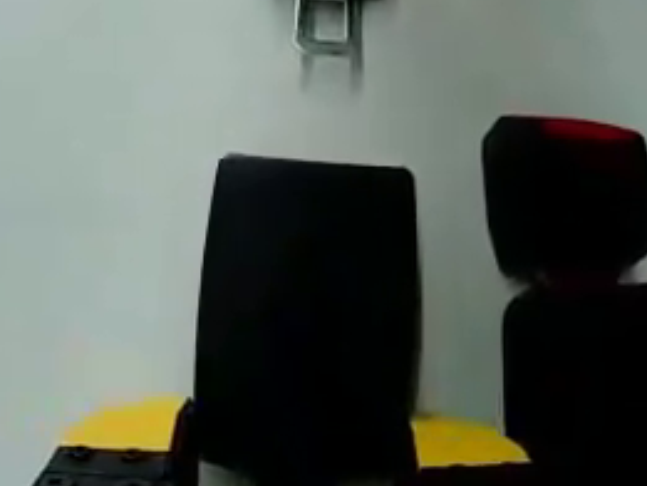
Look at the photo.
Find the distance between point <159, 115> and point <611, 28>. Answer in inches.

Roughly 8.1 inches in a straight line.

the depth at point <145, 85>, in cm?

Roughly 17.3 centimetres from the viewpoint.

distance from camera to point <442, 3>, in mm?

The camera is 201 millimetres from point <442, 3>.

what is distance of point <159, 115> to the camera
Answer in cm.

Approximately 16.9 centimetres.

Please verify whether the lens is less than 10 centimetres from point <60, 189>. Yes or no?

No

